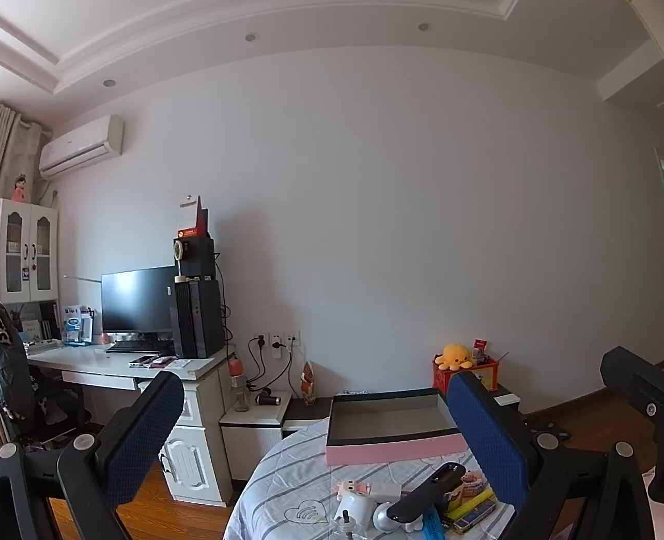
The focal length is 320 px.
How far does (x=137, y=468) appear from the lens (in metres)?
0.067

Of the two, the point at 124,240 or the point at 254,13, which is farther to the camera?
the point at 124,240

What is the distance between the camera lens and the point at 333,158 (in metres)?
1.746

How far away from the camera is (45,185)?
1.776m

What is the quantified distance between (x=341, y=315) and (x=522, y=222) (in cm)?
126.3

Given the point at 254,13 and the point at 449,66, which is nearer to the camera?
the point at 254,13

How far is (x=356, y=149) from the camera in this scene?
174.7 cm

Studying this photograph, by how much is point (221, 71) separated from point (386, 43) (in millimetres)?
1133

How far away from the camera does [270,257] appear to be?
5.652 feet

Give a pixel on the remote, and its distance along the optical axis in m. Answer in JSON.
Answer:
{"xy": [425, 495], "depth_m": 0.342}

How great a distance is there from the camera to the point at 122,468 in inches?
2.36

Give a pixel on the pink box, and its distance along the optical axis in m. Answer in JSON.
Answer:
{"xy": [392, 449], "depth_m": 0.531}

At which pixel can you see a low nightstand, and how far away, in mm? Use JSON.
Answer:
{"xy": [253, 422], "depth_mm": 1318}

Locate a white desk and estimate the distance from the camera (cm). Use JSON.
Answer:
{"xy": [124, 362], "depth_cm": 130.3}

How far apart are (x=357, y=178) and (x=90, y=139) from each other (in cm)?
185.3

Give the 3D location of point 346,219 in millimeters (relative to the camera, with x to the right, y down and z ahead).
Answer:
(83, -275, 1729)

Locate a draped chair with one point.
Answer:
[0,370]

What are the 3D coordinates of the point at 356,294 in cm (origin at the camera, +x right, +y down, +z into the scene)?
(13.1, 12.9, 171.2)

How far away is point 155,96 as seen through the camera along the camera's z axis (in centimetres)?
178.7

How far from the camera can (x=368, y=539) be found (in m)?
0.319

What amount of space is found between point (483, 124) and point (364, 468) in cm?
202.5
